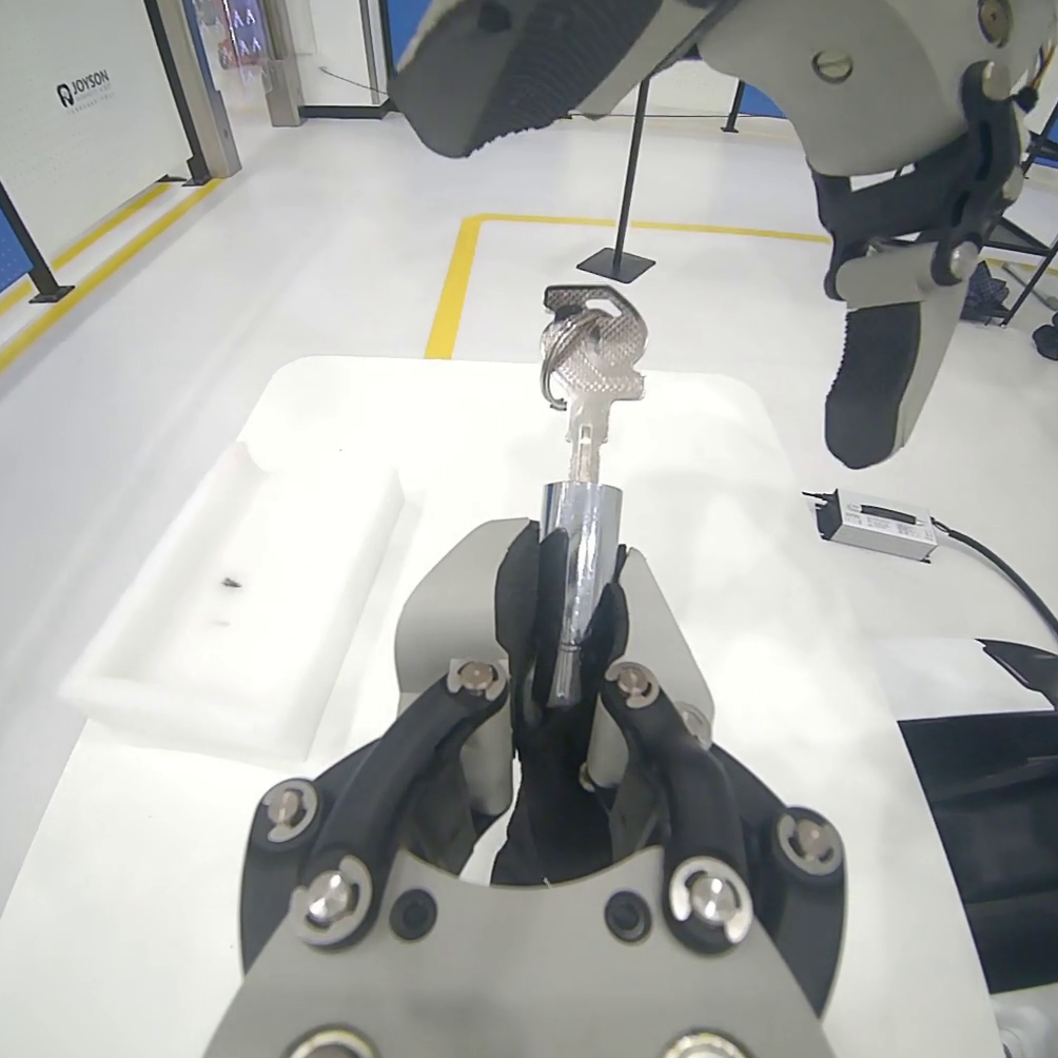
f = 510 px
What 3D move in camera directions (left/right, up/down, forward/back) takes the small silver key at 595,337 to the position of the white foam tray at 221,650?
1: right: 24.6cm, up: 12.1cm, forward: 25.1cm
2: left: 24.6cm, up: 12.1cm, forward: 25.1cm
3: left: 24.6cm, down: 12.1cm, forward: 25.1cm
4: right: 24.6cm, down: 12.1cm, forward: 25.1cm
3: left: 24.6cm, down: 12.1cm, forward: 25.1cm
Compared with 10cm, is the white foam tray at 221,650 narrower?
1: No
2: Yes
1: No
